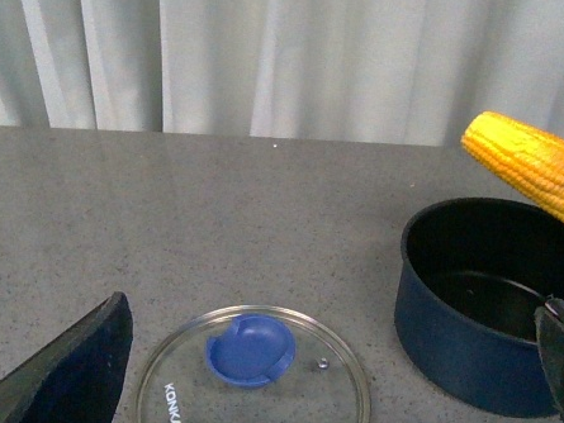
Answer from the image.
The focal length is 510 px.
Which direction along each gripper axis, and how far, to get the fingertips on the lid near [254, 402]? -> 2.9 cm to the left, 22.7 cm down, 16.2 cm forward
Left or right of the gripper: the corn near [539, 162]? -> right
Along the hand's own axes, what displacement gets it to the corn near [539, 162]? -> 16.7 cm to the right, 7.6 cm down, 23.5 cm forward
